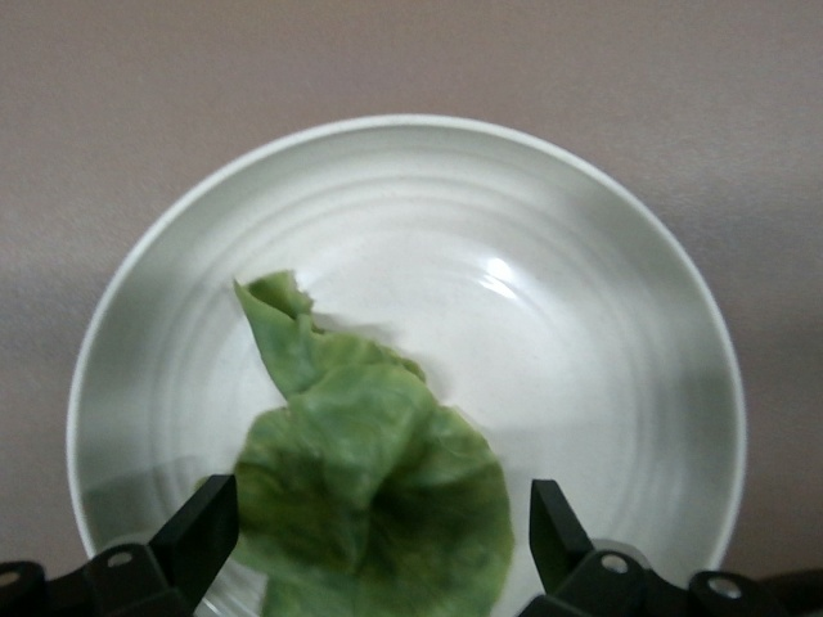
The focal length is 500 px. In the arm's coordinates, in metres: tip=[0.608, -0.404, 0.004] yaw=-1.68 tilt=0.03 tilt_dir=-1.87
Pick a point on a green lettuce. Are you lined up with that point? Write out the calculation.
Green lettuce: pixel (373, 495)
Where the gripper would land: (384, 502)
Error right in the image ≈ -0.002 m
Error up in the image ≈ 0.009 m
Image right, in the arm's axes = (cos(yaw), sin(yaw)) = (cos(-1.68), sin(-1.68)) = (-0.109, -0.994)
Image up, in the arm's axes = (-sin(yaw), cos(yaw)) = (0.994, -0.109)
Move = error right × image right + error up × image up = -0.002 × (-0.109, -0.994) + 0.009 × (0.994, -0.109) = (0.009, 0.001) m
Goal = tip + move = (0.608, -0.404) + (0.009, 0.001) = (0.617, -0.403) m
Length of the move = √(0.009² + 0.001²) = 0.009 m
Lined up (within 0.02 m)? 0.009 < 0.02, so yes
